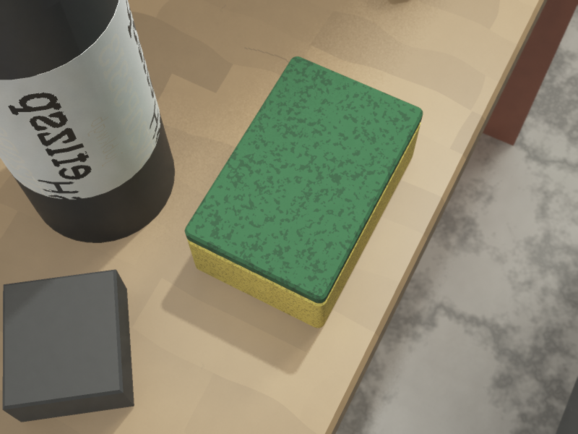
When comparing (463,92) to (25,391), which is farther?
(463,92)

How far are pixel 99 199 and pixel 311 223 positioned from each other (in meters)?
0.077

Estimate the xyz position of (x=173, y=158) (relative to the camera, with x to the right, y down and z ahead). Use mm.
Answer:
(-48, -24, 351)

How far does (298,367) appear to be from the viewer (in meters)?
0.315

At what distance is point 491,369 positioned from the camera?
1.196 m

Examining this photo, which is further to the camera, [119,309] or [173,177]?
[173,177]

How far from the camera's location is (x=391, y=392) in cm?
118.4

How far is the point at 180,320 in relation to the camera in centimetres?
32.4

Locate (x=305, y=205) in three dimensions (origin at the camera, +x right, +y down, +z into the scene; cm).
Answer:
(0.6, -0.4, 30.4)

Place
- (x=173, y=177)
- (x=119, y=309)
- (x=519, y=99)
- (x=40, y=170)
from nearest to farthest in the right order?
(x=40, y=170) < (x=119, y=309) < (x=173, y=177) < (x=519, y=99)

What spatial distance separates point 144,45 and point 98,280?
0.404 feet

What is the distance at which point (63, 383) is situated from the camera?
291mm

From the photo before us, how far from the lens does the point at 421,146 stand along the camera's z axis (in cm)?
35.4

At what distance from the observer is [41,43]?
0.735ft

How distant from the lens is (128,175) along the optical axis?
30.2cm

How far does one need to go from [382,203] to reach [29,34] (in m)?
0.153

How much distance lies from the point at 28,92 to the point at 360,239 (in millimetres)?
129

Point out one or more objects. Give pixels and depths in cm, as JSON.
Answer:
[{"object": "block", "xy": [66, 346], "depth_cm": 29.6}]
